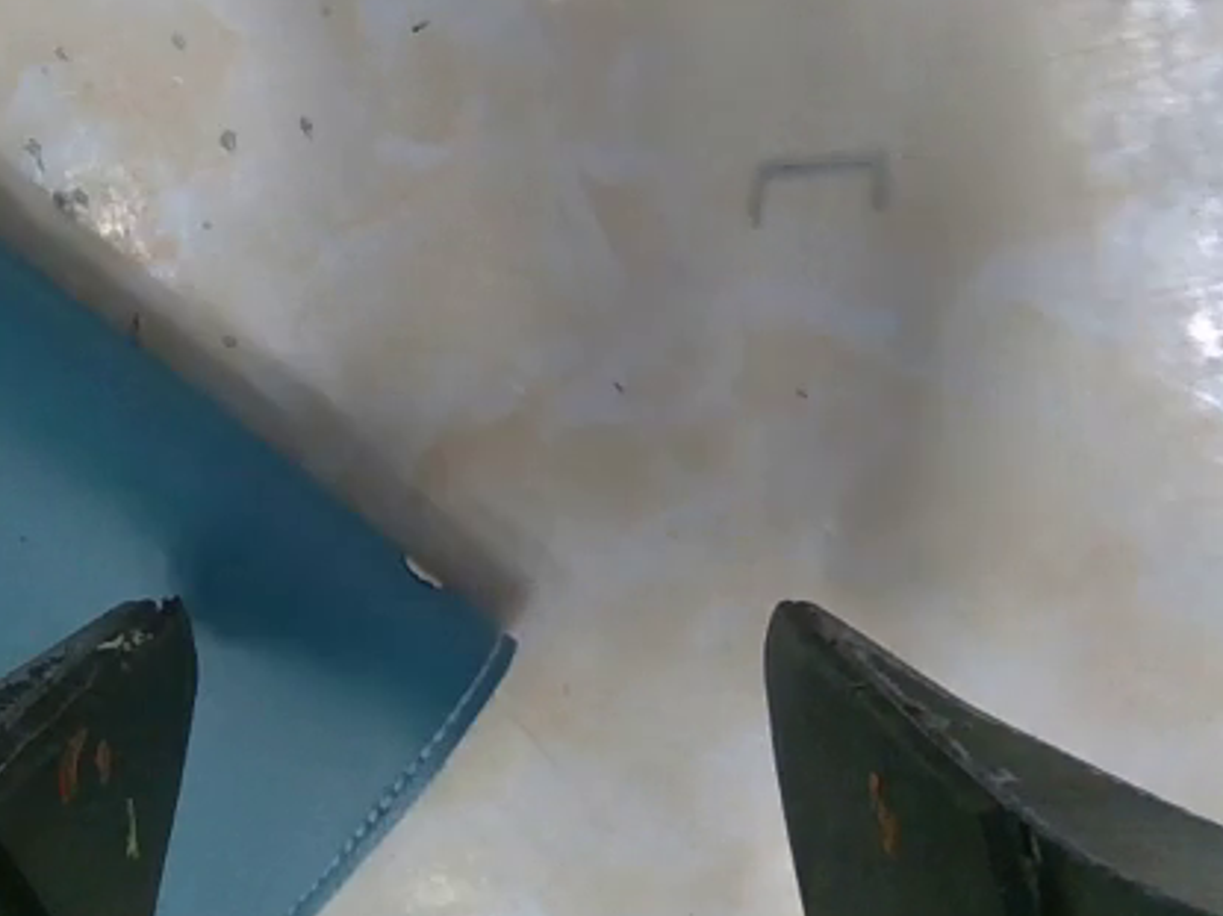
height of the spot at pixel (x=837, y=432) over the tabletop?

It's 0.0 cm up.

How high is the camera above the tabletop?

The camera is at 14.3 cm.

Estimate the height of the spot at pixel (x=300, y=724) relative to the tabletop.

It's 1.8 cm up.

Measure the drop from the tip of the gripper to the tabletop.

The drop is 2.0 cm.

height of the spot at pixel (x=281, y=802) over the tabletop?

It's 1.9 cm up.

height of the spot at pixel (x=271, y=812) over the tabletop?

Its height is 2.0 cm.

